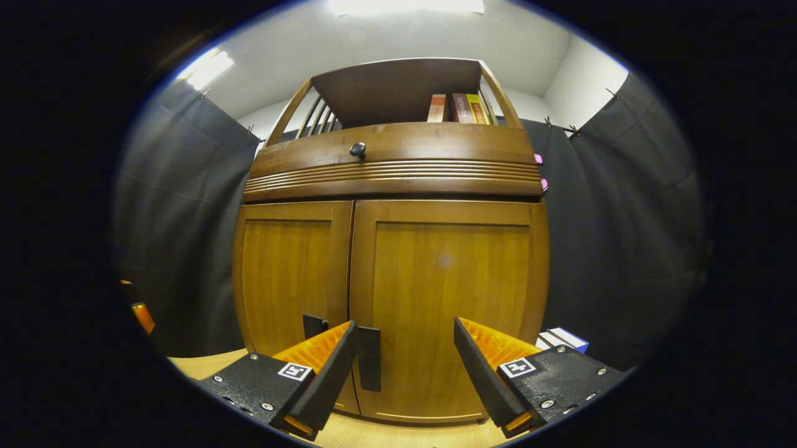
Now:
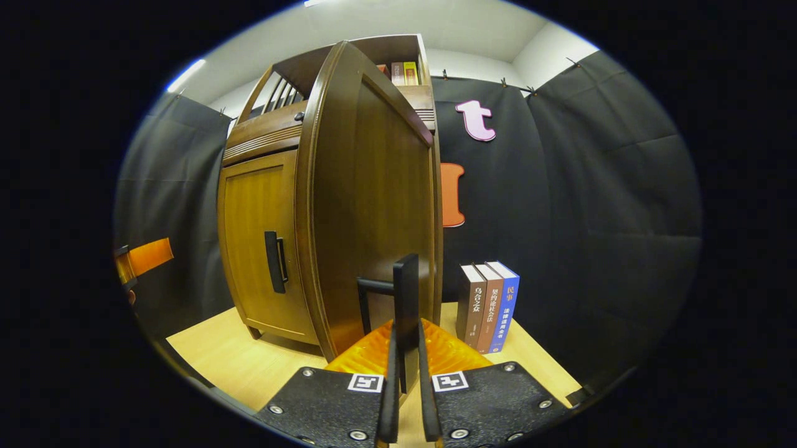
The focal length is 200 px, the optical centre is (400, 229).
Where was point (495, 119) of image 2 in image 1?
[546, 166]
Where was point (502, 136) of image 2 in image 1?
[553, 186]
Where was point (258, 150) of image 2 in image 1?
[292, 190]
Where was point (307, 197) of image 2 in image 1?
moved
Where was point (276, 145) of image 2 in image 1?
[320, 188]
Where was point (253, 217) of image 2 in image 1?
[281, 283]
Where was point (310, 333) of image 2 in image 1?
[349, 413]
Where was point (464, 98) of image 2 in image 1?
hidden
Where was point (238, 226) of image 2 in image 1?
[260, 288]
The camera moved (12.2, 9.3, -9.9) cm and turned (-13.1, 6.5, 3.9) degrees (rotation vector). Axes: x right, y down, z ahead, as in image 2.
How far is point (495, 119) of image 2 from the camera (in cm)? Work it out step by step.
Same point in image 1: (546, 166)
Lens distortion: too large to triangulate
Estimated depth ≈ 85.7 cm
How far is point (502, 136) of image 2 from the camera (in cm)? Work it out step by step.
Same point in image 1: (553, 186)
Lens distortion: too large to triangulate
Estimated depth ≈ 86.2 cm
